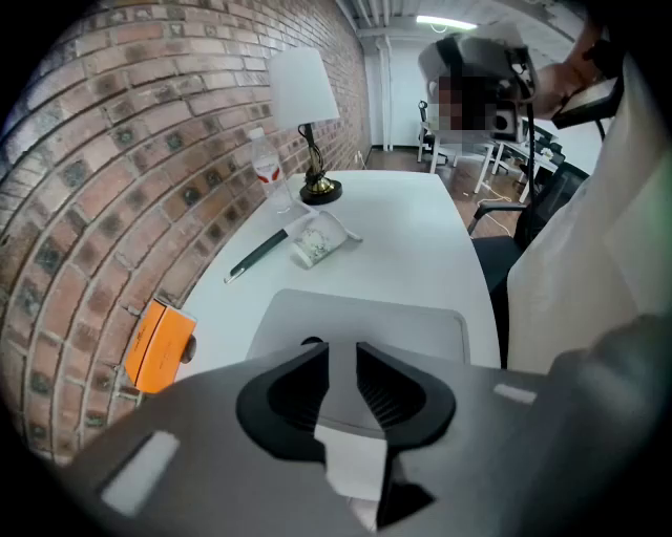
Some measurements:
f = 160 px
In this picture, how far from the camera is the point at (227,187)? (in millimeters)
352 mm
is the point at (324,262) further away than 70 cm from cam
no
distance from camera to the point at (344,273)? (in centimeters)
27.8 cm
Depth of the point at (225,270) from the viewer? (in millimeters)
321 mm
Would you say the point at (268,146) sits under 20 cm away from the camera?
no
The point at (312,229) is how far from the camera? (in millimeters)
268 mm
